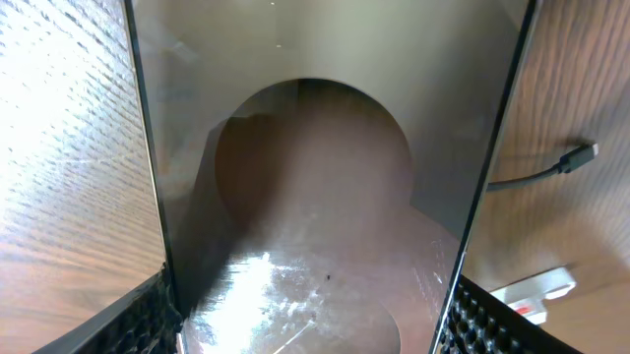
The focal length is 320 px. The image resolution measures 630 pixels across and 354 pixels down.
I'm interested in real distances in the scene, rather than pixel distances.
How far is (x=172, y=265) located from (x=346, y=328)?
0.051 meters

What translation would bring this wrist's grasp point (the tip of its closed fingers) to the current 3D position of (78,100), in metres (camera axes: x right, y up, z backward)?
(-0.081, 0.060, -0.013)

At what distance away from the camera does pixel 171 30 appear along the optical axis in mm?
64

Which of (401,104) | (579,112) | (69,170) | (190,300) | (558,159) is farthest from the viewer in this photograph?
(558,159)

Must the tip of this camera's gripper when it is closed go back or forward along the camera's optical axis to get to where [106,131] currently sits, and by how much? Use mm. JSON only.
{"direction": "forward", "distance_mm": 25}

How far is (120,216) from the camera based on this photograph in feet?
0.532

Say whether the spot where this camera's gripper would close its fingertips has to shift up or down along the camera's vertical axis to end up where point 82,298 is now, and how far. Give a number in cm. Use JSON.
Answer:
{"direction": "down", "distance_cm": 5.2}

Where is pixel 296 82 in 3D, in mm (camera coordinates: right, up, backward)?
(-4, 20, -66)

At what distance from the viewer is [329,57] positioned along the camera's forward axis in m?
0.064

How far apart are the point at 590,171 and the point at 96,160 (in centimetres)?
31.6

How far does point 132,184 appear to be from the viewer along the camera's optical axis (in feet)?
0.478

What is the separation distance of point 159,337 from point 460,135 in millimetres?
92

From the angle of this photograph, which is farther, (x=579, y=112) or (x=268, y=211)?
(x=579, y=112)

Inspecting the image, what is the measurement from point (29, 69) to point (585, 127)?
266 mm

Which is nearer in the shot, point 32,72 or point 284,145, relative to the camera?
point 284,145

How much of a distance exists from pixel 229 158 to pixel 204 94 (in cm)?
1.5

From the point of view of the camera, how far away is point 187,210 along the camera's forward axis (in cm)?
7.8

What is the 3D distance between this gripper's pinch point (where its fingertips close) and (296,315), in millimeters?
9

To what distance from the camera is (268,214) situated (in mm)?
77

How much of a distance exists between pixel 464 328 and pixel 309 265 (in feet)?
0.150

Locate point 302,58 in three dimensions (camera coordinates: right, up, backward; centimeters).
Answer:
(-0.3, 2.4, -6.4)

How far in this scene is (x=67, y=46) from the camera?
94 mm

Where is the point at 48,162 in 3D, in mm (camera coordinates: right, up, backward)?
(-107, 6, -126)

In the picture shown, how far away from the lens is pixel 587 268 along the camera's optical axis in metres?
0.539

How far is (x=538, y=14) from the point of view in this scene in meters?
0.121

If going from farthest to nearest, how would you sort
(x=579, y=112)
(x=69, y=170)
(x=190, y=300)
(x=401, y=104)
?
(x=579, y=112)
(x=69, y=170)
(x=190, y=300)
(x=401, y=104)

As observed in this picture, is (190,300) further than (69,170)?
No
